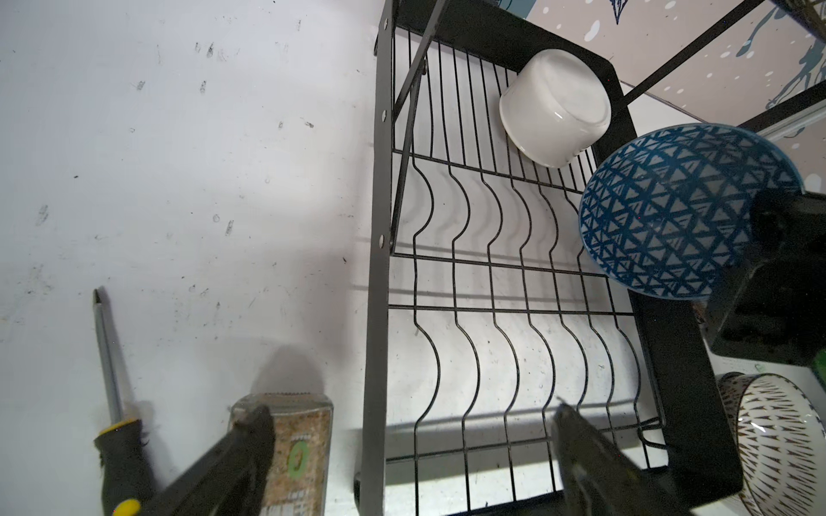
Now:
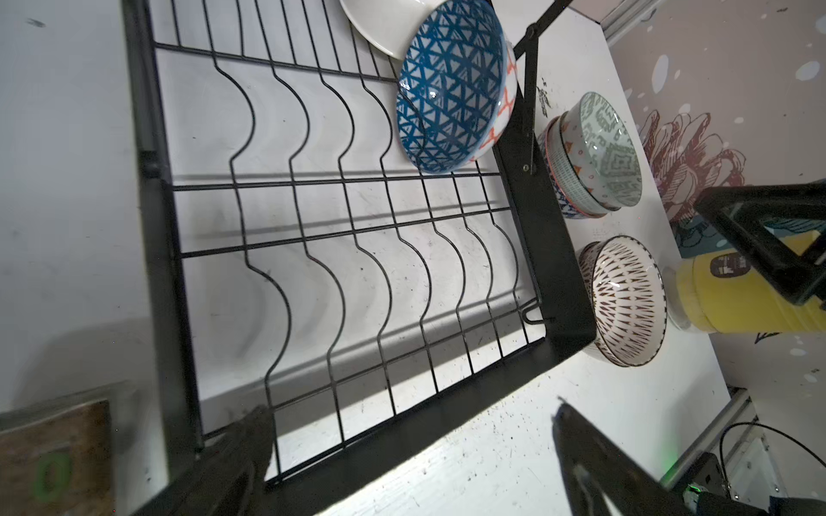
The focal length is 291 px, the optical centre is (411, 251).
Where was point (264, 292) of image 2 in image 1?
[424, 347]
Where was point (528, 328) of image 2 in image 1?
[649, 450]
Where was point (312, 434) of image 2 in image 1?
[441, 490]
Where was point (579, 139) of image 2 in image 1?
hidden
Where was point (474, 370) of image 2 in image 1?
hidden
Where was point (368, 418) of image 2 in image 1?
[490, 495]
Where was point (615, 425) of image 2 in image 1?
out of view
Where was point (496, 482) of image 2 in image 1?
out of view
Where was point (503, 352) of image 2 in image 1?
hidden
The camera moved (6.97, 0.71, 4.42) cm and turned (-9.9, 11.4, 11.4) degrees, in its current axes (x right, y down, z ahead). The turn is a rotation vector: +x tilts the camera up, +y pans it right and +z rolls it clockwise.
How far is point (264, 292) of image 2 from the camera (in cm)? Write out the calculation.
Same point in image 1: (424, 347)
Lens distortion: small
With the camera's turn undone = (424, 347) rotated by (9.9, -11.4, -11.4) degrees = (380, 296)
Parallax in x = 380 - 264 = 116 px
Pixels from centre = 380 - 411 = -31 px
Depth = (focal length * move right - pixels from centre * move ahead) / parallax = (291 * 6.97 - (-31) * 4.42) / 116 = (2028.27 - (-137.02)) / 116 = 2165.29 / 116 = 18.7 cm
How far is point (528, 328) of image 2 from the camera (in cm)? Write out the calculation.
Same point in image 1: (649, 450)
Lens distortion: small, but non-square pixels can throw off triangulation
Estimated depth ~ 29.8 cm
